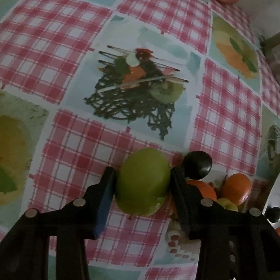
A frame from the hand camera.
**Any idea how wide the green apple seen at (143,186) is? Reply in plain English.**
roughly 34 millimetres

